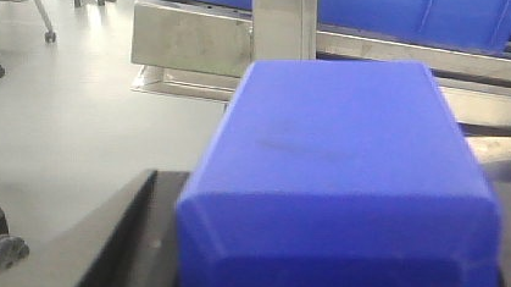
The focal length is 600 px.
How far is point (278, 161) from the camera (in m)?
0.08
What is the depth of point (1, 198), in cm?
174.4
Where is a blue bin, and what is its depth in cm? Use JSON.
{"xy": [339, 216], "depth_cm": 7.4}
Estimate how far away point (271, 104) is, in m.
0.10
